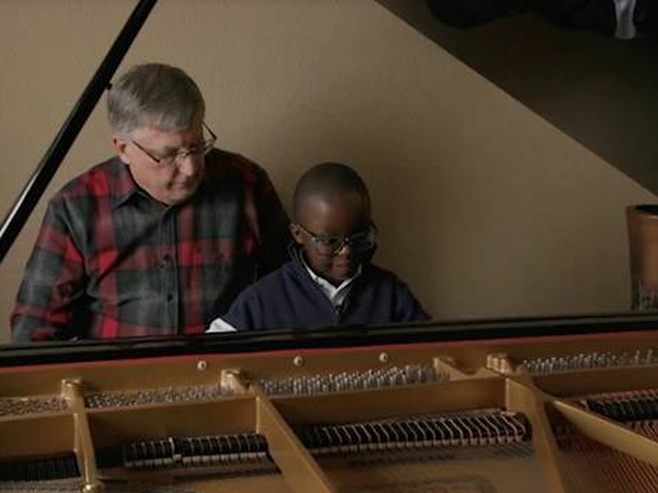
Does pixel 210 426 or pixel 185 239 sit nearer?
pixel 210 426

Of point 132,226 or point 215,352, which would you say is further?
point 132,226

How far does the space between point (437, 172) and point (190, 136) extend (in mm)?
878

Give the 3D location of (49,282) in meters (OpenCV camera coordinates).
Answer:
(-0.62, 0.08, 2.35)

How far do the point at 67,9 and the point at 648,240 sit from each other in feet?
5.00

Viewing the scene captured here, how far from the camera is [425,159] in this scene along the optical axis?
2897mm

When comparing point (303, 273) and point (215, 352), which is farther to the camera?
point (303, 273)

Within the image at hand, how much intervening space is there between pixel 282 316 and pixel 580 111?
0.74 m

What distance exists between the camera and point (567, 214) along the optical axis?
120 inches

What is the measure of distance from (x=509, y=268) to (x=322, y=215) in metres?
0.98

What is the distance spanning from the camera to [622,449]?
4.56ft

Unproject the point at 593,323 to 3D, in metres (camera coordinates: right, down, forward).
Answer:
(0.42, 0.12, 1.69)

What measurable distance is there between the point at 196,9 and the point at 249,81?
22cm

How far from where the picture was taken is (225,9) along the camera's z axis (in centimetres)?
265

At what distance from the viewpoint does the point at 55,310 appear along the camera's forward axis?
7.71 feet

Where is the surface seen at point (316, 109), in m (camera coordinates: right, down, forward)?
(-0.03, -0.36, 2.78)

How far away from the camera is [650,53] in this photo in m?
1.58

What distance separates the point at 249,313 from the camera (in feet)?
7.22

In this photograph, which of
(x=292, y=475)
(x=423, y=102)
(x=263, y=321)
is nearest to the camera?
(x=292, y=475)

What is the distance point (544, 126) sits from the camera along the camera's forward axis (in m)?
2.95

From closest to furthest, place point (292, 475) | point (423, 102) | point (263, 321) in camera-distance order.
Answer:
point (292, 475) → point (263, 321) → point (423, 102)

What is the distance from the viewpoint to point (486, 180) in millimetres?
2952

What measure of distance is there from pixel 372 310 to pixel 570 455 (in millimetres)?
816
